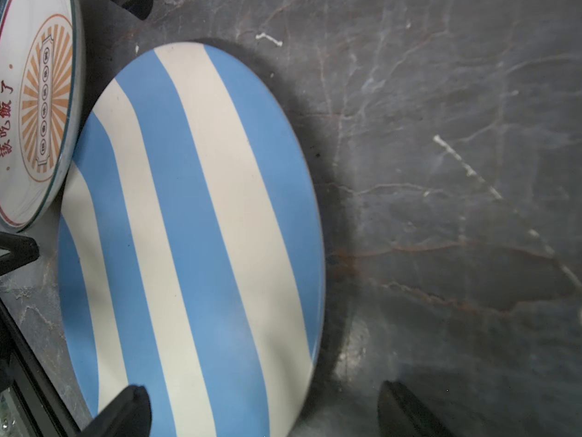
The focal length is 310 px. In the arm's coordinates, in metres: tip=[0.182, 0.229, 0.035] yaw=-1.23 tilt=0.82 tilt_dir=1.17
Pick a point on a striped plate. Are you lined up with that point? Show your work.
Striped plate: at (191, 268)
Where the gripper would land if lowered vertically: (292, 377)
Gap right in the picture ~ -0.054 m
Gap up in the picture ~ 0.033 m
Picture right, in the arm's axes = (cos(yaw), sin(yaw)) = (cos(-1.23), sin(-1.23)) = (0.334, -0.942)
Picture up, in the arm's axes = (-sin(yaw), cos(yaw)) = (0.942, 0.334)
Move = gap right * picture right + gap up * picture up = -0.054 * (0.334, -0.942) + 0.033 * (0.942, 0.334) = (0.013, 0.062) m
Goal = tip + move = (0.182, 0.229) + (0.013, 0.062) = (0.195, 0.291) m
Distance to move = sqrt(0.013**2 + 0.062**2) = 0.063 m
Lined up (within 0.02 m)? 0.063 >= 0.02, so no
